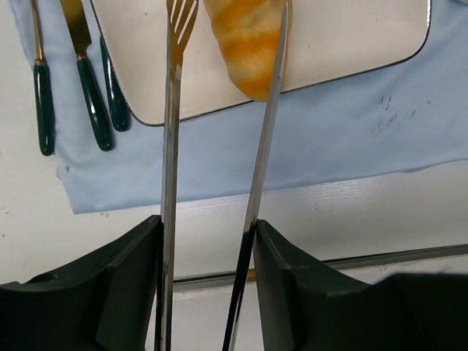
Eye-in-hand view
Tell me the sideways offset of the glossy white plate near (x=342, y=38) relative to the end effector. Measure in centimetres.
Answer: 10.6 cm to the right or so.
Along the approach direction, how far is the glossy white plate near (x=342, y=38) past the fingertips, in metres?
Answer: 0.172 m from the fingertips.
